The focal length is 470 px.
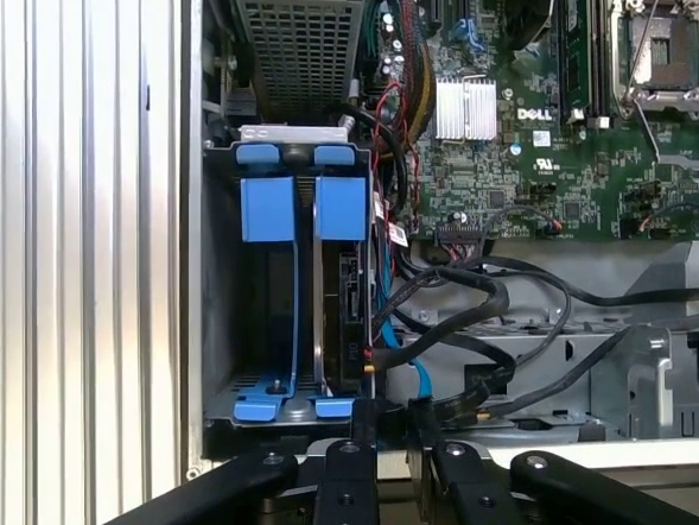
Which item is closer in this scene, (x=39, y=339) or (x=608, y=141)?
(x=39, y=339)

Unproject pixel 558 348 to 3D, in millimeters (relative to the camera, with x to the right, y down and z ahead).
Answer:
(117, 48, 259)

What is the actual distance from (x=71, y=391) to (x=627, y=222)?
419mm

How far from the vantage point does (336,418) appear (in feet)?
0.625

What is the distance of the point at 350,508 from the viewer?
0.085 meters

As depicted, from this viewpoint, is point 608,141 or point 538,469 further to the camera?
point 608,141

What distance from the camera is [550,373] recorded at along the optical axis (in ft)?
0.846

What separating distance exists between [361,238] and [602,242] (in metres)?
0.249

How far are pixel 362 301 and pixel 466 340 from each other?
76 mm

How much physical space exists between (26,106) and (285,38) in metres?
0.231

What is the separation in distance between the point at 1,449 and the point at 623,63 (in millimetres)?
529

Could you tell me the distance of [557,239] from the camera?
0.348m

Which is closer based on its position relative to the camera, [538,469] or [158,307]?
[538,469]

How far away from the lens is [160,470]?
331 mm

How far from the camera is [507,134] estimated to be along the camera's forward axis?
1.116 feet

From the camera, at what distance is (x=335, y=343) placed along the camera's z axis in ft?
0.651

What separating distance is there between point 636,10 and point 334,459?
16.05 inches

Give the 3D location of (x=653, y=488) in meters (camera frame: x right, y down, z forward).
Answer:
(0.126, 0.093, 0.188)

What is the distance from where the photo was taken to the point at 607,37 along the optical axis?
345mm

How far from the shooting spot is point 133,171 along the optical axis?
0.343m

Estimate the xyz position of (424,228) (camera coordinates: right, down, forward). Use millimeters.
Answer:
(53, -24, 337)
